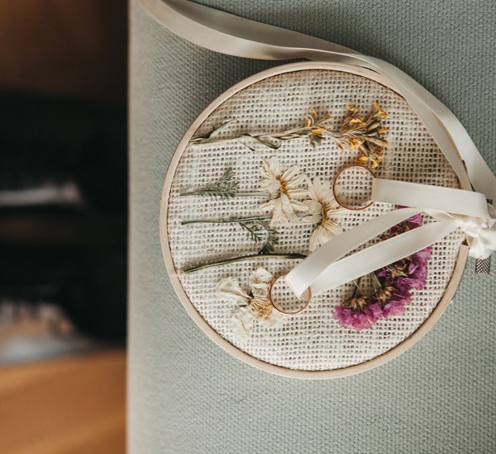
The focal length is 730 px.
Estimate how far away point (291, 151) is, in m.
0.327
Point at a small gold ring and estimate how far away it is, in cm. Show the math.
Position in the image: (336, 182)
Endpoints: (351, 164), (351, 210)
Size in pixels = 210 − 164 = 46 px
Real size ≈ 2.1 cm
Distance = focal length × real size / size in pixels = 730 × 2.1 / 46 = 33.3 cm
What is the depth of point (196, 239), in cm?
33.3
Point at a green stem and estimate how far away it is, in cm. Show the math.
Position in the image: (241, 258)
Endpoints: (182, 272), (303, 254)
Size in pixels = √((303 − 182)² + (272 − 254)²) = 122 px
Real size ≈ 5.6 cm
Distance = focal length × real size / size in pixels = 730 × 5.6 / 122 = 33.5 cm
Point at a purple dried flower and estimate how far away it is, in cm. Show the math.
Position in the image: (388, 286)
Endpoints: (354, 328), (421, 216)
Size in pixels = √((421 − 354)² + (328 − 216)²) = 131 px
Real size ≈ 5.8 cm
Distance = focal length × real size / size in pixels = 730 × 5.8 / 131 = 32.3 cm
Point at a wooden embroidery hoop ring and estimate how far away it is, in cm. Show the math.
Position in the image: (201, 320)
Endpoints: (215, 99), (359, 371)
Size in pixels = √((359 − 215)² + (371 − 99)²) = 308 px
Real size ≈ 14.1 cm
Distance = focal length × real size / size in pixels = 730 × 14.1 / 308 = 33.4 cm
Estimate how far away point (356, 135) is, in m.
0.322
